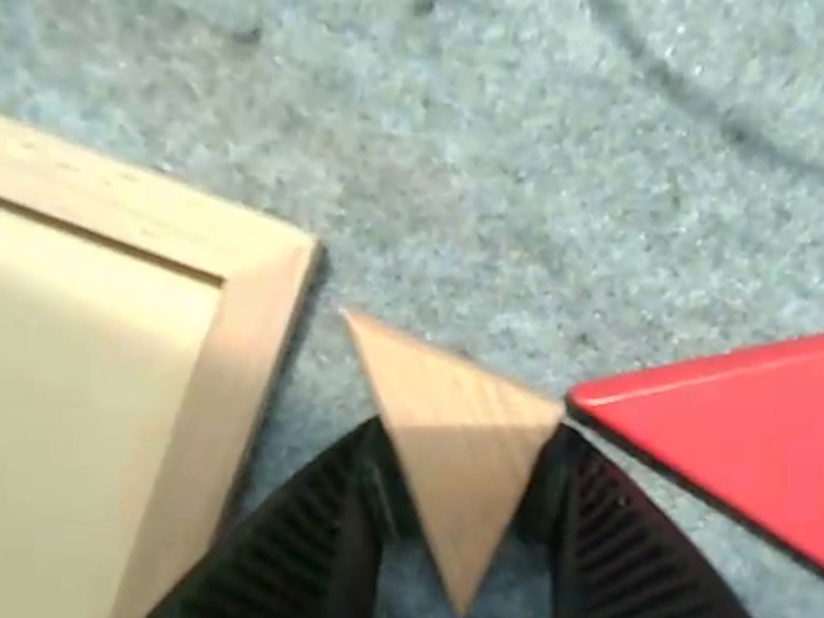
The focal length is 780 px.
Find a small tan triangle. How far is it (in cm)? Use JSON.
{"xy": [467, 429], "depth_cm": 11.2}
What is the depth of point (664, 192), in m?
0.118
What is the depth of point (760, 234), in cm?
12.0
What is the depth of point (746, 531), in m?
0.126
